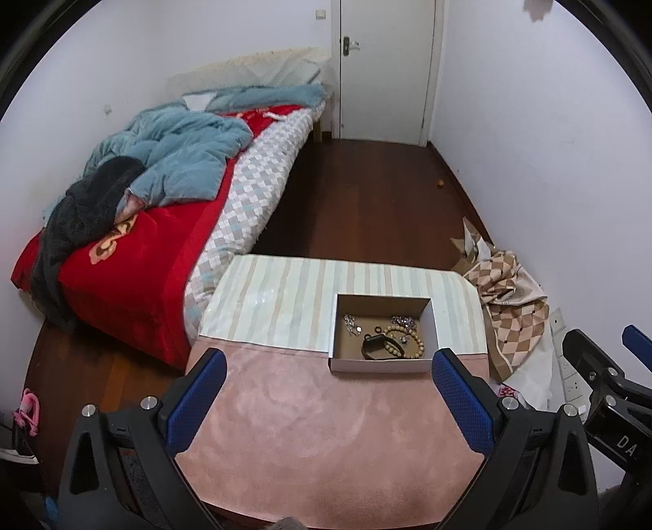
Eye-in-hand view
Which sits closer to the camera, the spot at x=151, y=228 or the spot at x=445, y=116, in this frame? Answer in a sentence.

The spot at x=151, y=228 and the spot at x=445, y=116 differ in depth, and the closer of them is the spot at x=151, y=228.

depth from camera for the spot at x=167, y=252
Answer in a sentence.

The spot at x=167, y=252 lies at roughly 517 mm from the camera.

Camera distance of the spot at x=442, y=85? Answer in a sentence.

The camera sees the spot at x=442, y=85 at a depth of 1505 mm.

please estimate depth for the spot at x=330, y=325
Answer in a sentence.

The spot at x=330, y=325 appears at a camera distance of 473 mm.

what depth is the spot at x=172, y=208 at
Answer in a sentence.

The photo places the spot at x=172, y=208 at a depth of 643 mm.

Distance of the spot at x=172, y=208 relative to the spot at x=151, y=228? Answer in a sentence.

The vector from the spot at x=151, y=228 to the spot at x=172, y=208 has a length of 99 mm.

